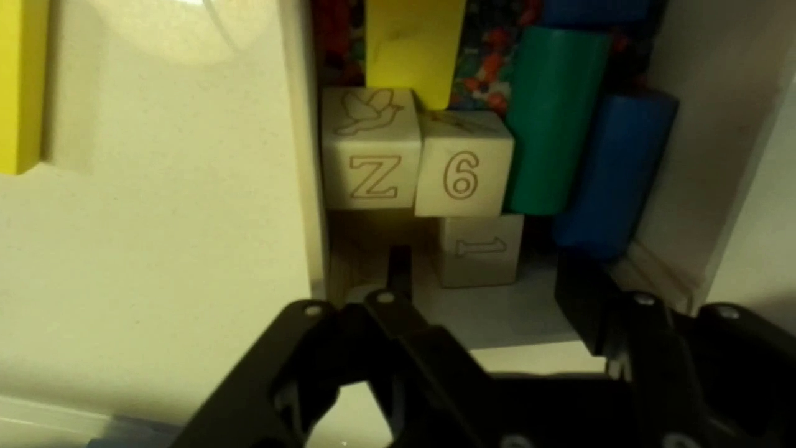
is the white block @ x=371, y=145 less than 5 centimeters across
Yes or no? Yes.
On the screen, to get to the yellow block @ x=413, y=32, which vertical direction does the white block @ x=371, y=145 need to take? Up.
